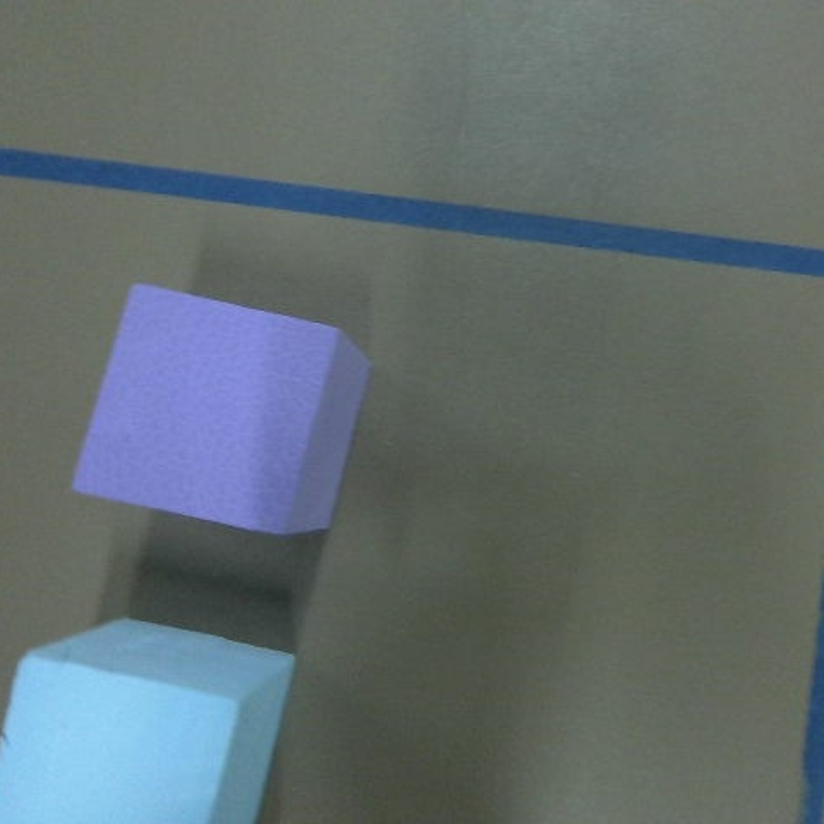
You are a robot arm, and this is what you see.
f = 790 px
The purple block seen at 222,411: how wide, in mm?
About 74 millimeters across.
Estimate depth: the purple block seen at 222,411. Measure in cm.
22.0 centimeters from the camera.
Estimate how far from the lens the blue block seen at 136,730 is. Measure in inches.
The depth is 8.3 inches.
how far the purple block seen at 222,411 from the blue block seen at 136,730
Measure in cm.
Around 8.8 centimeters.
